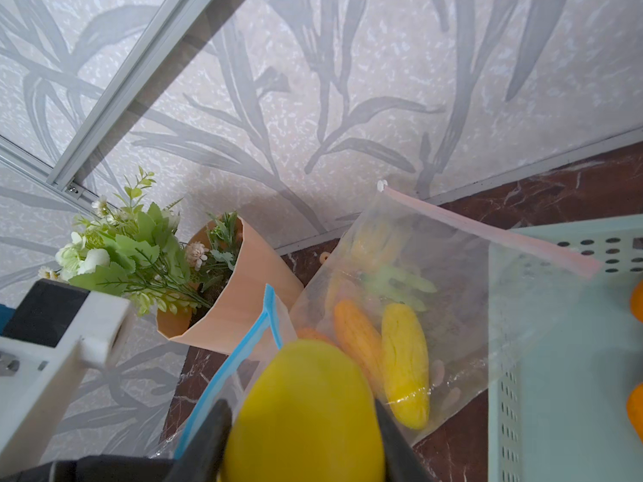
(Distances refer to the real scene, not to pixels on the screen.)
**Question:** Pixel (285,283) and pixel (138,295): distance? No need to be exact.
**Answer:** 0.22 m

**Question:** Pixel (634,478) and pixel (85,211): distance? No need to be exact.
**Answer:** 0.85 m

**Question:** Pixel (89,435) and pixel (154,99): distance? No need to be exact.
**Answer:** 0.60 m

